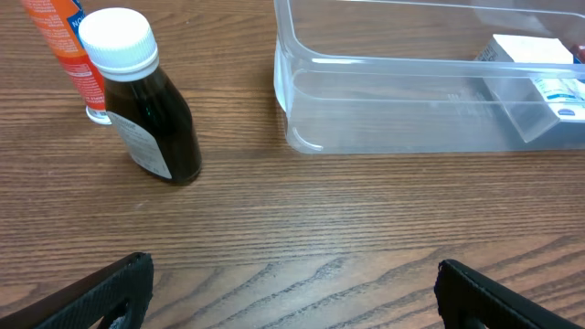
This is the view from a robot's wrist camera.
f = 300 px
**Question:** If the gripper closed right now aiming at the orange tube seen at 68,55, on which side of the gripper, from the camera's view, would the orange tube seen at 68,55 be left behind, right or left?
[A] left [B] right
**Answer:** A

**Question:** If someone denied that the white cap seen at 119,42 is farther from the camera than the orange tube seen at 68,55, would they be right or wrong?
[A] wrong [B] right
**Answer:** B

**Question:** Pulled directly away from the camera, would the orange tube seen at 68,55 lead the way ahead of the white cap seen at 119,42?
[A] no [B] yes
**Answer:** B

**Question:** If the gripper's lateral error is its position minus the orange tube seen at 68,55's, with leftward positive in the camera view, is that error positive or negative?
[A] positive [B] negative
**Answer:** B

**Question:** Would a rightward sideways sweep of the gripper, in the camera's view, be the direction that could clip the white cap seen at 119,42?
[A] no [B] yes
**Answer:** A

